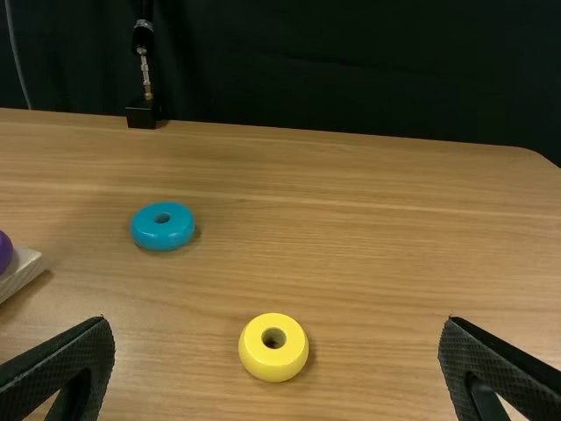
[request] Next, the distance between the spot at pixel 460,326 and the dark backdrop at 351,71. [meters]
[reply] 0.645 m
[request] Tell me whether the dark backdrop at 351,71 is closer to the camera than the spot at pixel 56,374.
[reply] no
[request] What's the distance from my viewpoint to the spot at pixel 528,235? [meters]
[reply] 0.394 m
[request] Camera-to-spot at pixel 178,315 range? [meters]
[reply] 0.272 m
[request] What distance is the spot at pixel 85,86 from the camera at? [meters]
[reply] 0.691 m
